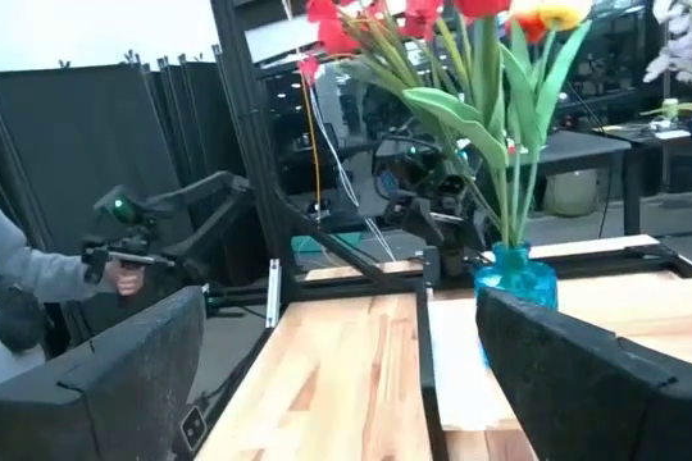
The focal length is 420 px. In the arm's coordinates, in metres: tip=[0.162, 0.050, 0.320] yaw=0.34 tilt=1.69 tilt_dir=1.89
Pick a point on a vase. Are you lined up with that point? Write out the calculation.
Vase: pixel (519, 275)
Where the gripper would land if lowered straight down: below the picture
Error right in the picture ≈ 0.141 m
Error up in the picture ≈ 0.213 m
Picture right, in the arm's axes = (cos(yaw), sin(yaw)) = (cos(0.34), sin(0.34)) = (0.943, 0.333)
Picture up, in the arm's axes = (-sin(yaw), cos(yaw)) = (-0.333, 0.943)
Move = error right * picture right + error up * picture up = 0.141 * (0.943, 0.333) + 0.213 * (-0.333, 0.943) = (0.062, 0.248) m
New position = tip + move = (0.162, 0.050) + (0.062, 0.248) = (0.224, 0.298) m
Length of the move = sqrt(0.062^2 + 0.248^2) = 0.256 m
Lined up (within 0.02 m)? 0.256 >= 0.02, so no
